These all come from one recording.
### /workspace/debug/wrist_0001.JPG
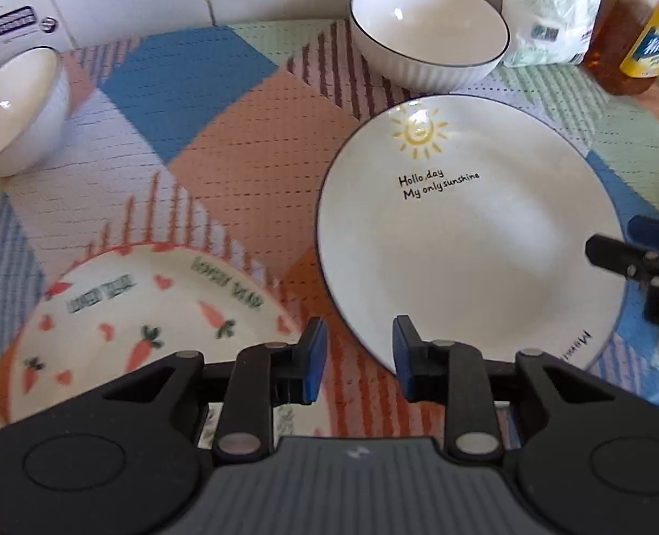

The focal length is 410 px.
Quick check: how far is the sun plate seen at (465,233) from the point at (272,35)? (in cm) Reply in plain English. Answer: The sun plate seen at (465,233) and the point at (272,35) are 23.3 centimetres apart.
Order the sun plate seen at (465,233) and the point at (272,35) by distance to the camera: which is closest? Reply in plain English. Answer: Of the sun plate seen at (465,233) and the point at (272,35), the one in front from the camera's view is the sun plate seen at (465,233).
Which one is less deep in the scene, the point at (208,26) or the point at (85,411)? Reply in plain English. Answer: Between the point at (85,411) and the point at (208,26), the nearer to the camera turns out to be the point at (85,411).
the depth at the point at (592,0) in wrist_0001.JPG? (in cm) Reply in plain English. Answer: Relative to the camera, the point at (592,0) in wrist_0001.JPG sits at a depth of 23.5 centimetres.
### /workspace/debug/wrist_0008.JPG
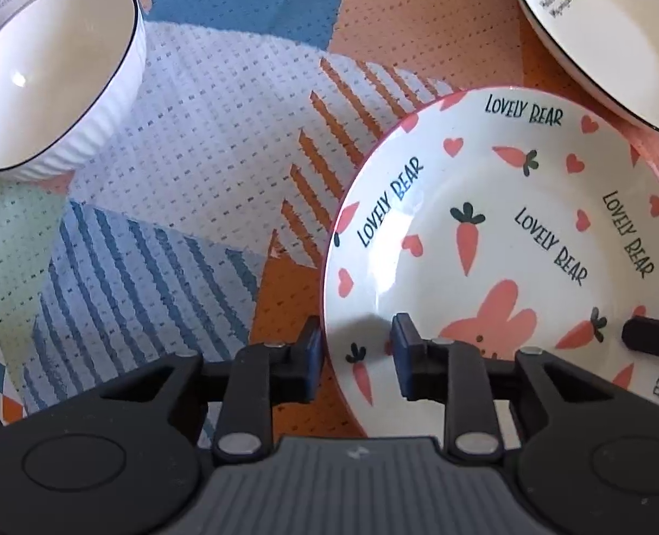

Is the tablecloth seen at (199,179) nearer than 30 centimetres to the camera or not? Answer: yep
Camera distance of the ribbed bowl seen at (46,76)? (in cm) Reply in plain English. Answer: The picture puts the ribbed bowl seen at (46,76) at a depth of 17.4 centimetres.
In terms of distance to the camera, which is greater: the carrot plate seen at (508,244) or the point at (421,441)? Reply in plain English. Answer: Between the carrot plate seen at (508,244) and the point at (421,441), the greater distance from the camera belongs to the carrot plate seen at (508,244).
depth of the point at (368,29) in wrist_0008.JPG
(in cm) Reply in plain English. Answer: The point at (368,29) in wrist_0008.JPG appears at a camera distance of 21.4 centimetres.
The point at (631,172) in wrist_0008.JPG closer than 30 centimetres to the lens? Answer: yep
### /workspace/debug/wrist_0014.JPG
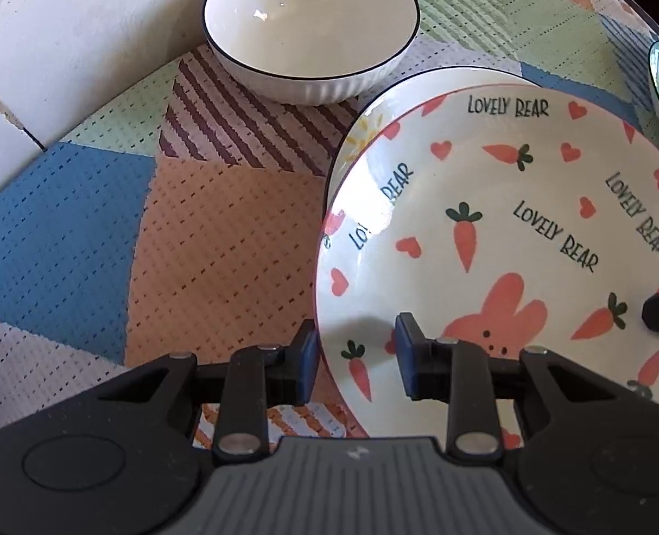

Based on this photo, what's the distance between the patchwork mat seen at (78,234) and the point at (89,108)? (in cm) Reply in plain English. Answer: Between the patchwork mat seen at (78,234) and the point at (89,108), the distance is 8.6 centimetres.
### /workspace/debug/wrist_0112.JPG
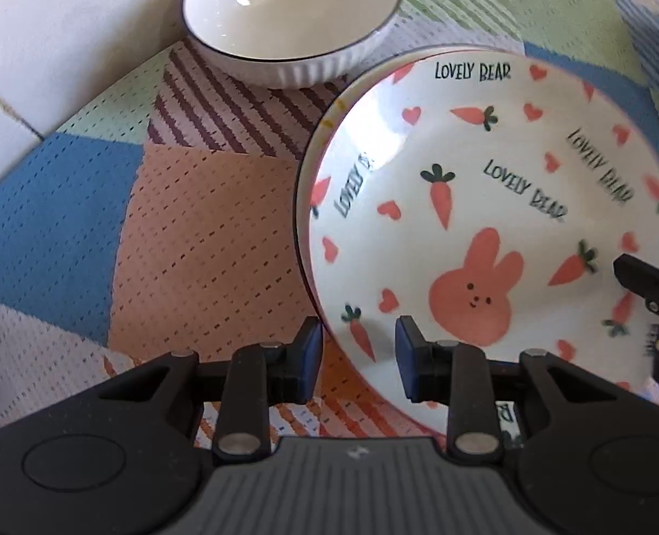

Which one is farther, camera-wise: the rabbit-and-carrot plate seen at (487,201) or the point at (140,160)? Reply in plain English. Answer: Looking at the rabbit-and-carrot plate seen at (487,201) and the point at (140,160), the one further back is the point at (140,160).
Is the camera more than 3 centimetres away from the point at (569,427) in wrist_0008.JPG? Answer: yep
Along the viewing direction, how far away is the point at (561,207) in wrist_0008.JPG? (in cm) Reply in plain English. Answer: Seen from the camera, the point at (561,207) in wrist_0008.JPG lies at a depth of 19.1 centimetres.
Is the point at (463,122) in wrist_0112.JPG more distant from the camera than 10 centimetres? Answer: yep
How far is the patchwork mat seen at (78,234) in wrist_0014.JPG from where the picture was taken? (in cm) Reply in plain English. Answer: The camera is separated from the patchwork mat seen at (78,234) in wrist_0014.JPG by 21.0 centimetres.
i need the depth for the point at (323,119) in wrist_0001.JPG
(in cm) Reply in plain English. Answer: The depth of the point at (323,119) in wrist_0001.JPG is 28.3 centimetres.
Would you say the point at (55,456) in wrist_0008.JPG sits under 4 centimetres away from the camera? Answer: nope
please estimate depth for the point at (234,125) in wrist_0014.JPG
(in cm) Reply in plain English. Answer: The point at (234,125) in wrist_0014.JPG has a depth from the camera of 23.1 centimetres.
